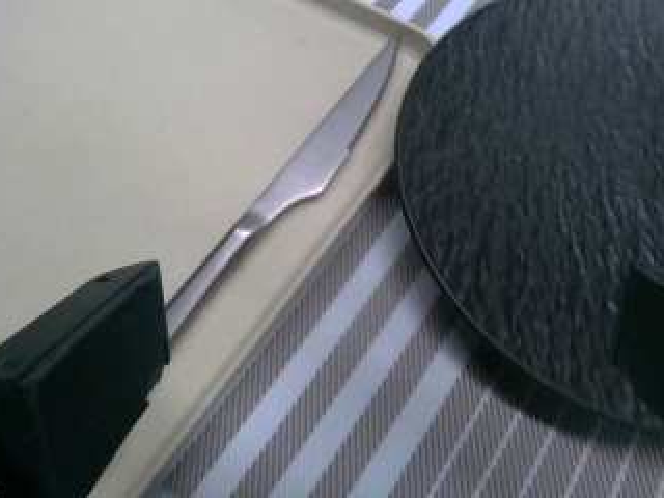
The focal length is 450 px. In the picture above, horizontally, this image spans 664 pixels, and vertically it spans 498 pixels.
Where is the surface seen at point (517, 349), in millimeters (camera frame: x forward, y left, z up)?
(154, -65, -35)

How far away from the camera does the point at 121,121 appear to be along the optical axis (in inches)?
8.80

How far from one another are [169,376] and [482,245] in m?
0.13

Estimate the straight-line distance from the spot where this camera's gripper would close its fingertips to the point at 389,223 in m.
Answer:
0.09

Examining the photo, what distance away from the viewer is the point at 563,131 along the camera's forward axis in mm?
196

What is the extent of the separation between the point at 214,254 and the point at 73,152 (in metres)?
0.09

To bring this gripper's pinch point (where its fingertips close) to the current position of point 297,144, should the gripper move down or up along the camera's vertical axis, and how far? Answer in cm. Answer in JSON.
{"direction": "up", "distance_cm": 5.6}

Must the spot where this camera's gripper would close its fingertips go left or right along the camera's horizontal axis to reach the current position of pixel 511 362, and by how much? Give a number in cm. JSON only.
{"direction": "right", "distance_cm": 4.9}

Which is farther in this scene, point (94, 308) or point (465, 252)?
point (465, 252)

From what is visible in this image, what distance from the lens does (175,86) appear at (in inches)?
9.06

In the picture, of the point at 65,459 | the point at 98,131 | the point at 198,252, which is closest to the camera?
the point at 65,459

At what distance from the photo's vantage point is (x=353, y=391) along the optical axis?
17.0cm

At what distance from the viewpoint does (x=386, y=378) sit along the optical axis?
0.17 meters

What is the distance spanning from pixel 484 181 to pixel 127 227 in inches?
6.12

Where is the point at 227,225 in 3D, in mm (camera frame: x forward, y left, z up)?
(198, 45, 10)

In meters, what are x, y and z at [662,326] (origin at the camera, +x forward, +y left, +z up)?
(0.077, -0.058, -0.014)

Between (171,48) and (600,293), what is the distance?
23.5 cm

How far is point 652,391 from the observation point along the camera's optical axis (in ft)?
0.26

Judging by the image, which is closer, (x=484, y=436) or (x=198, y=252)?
(x=484, y=436)

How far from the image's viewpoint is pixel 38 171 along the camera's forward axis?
0.22 m

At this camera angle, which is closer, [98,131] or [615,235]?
[615,235]

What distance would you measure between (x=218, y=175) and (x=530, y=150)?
13.9 centimetres

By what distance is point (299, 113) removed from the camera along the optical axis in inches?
8.62

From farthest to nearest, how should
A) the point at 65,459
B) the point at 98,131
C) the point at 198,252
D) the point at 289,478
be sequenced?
the point at 98,131
the point at 198,252
the point at 289,478
the point at 65,459

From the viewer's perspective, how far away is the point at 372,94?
0.22 metres

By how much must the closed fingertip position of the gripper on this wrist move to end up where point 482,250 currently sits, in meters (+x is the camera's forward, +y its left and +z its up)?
(0.060, -0.046, 0.006)

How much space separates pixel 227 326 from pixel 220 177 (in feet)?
0.23
